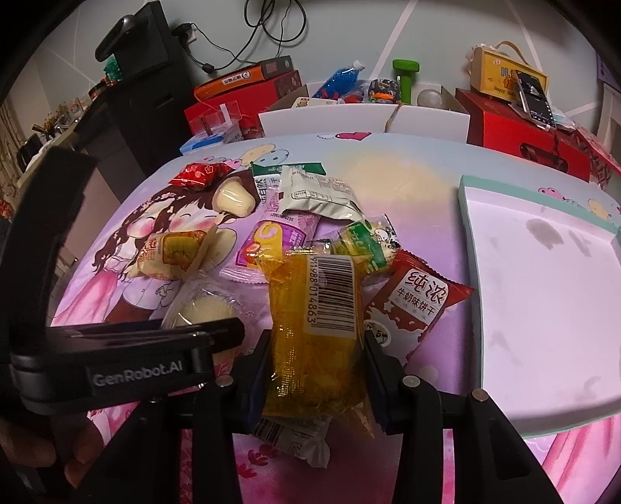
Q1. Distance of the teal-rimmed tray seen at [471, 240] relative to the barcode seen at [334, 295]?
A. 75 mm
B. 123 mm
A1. B. 123 mm

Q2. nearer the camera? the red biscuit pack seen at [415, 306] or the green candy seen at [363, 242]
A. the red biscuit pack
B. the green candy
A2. A. the red biscuit pack

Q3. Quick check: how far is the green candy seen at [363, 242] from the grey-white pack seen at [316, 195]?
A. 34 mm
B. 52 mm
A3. B. 52 mm

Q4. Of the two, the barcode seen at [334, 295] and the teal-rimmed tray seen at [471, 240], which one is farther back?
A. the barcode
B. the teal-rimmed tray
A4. B. the teal-rimmed tray

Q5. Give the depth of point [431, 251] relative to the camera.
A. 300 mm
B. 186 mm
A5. B. 186 mm

